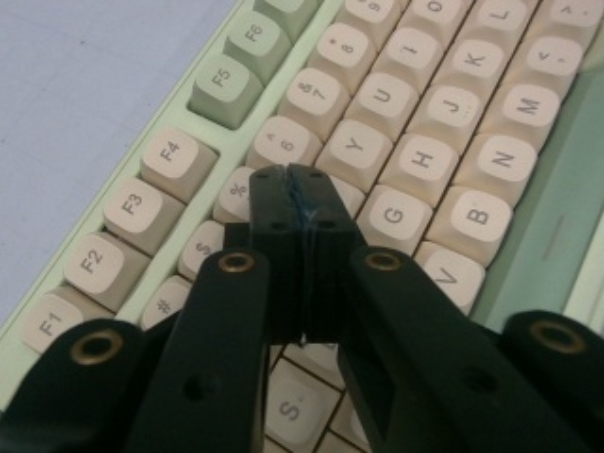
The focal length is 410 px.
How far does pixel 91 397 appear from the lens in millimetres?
50

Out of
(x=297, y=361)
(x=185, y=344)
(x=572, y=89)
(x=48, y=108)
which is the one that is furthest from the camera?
(x=48, y=108)

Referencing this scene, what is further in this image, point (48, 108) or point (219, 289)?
point (48, 108)

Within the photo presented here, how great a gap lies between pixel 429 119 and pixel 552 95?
0.112 ft

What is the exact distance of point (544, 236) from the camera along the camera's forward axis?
110 mm

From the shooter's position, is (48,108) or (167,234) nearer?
(167,234)

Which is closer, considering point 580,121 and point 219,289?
point 219,289

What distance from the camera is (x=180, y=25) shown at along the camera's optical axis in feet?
0.608

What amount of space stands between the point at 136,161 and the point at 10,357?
6.7 centimetres

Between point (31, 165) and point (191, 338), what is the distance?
6.06 inches

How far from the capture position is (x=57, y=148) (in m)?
0.168

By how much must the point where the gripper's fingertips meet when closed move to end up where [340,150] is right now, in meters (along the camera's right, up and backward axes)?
(0.016, 0.017, -0.012)

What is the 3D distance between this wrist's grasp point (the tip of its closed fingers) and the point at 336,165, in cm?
2.3

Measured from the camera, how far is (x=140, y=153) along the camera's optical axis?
126mm

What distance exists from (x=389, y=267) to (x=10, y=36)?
0.226 m

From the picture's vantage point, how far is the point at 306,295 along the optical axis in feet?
0.276

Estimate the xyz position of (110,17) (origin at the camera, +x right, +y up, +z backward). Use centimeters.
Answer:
(-9.4, 10.2, -19.1)

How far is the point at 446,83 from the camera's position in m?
0.127

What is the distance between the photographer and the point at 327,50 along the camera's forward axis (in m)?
0.128

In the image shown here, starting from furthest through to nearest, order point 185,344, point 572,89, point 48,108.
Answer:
point 48,108 → point 572,89 → point 185,344

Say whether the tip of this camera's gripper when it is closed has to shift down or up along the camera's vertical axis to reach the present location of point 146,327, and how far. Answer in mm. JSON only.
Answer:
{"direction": "down", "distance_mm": 30}

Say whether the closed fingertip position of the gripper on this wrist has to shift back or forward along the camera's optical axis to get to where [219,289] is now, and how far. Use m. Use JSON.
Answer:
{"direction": "back", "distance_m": 0.040}

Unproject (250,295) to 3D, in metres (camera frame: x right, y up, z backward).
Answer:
(-0.009, -0.011, -0.067)

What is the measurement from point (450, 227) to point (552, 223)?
1.00 inches

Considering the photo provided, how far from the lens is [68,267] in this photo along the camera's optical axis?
0.346 feet

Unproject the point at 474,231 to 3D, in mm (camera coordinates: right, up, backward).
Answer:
(44, -1, -110)

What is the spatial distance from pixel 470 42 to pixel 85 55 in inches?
6.49
